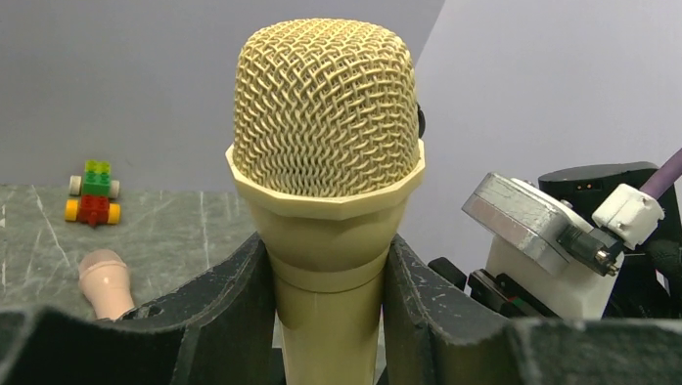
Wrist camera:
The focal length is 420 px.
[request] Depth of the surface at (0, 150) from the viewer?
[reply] Maybe 558 mm.
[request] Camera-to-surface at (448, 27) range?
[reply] Approximately 809 mm.
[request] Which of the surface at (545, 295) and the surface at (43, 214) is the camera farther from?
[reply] That's the surface at (43, 214).
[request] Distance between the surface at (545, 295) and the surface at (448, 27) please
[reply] That's roughly 717 mm.
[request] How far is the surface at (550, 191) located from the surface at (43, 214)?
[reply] ~597 mm
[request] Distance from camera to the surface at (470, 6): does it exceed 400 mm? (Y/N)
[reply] Y
